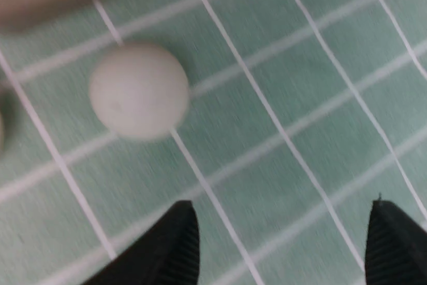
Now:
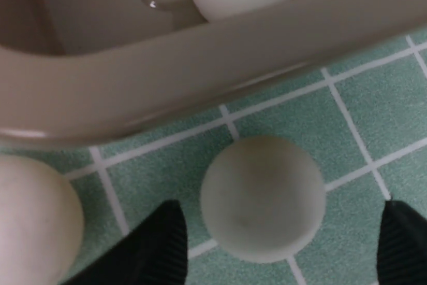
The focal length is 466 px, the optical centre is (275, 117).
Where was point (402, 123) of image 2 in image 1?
[266, 26]
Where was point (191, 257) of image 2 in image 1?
[97, 142]
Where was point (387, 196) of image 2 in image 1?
[254, 85]
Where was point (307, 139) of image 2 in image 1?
[186, 46]
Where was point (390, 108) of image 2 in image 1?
[256, 15]
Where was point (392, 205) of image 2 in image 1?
on the gripper
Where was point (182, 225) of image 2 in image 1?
on the gripper
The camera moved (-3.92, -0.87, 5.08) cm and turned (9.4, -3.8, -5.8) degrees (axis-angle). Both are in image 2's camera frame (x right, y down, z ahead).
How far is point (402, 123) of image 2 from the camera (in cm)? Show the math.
Match in image 1: (266, 26)
Lens distortion: small
Without the rotation = (266, 26) rotated by (-9.4, 3.8, 5.8) degrees = (302, 105)
Disparity in x = 302 − 402 = -100 px
Pixels from centre = 302 − 275 = 27 px
Depth = (focal length × move right − pixels from centre × move ahead) / disparity = (466 × (-3.92) − 27 × 5.08) / (-100) = (-1826.72 − 137.16) / (-100) = -1963.88 / (-100) = 19.6 cm
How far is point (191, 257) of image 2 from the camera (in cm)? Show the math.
Match in image 1: (97, 142)
Lens distortion: small
Without the rotation = (97, 142) rotated by (-9.4, 3.8, 5.8) degrees = (123, 202)
Disparity in x = 123 − 191 = -68 px
Pixels from centre = 123 − 275 = -152 px
Depth = (focal length × move right − pixels from centre × move ahead) / disparity = (466 × (-3.92) − (-152) × 5.08) / (-68) = (-1826.72 − (-772.16)) / (-68) = -1054.56 / (-68) = 15.5 cm
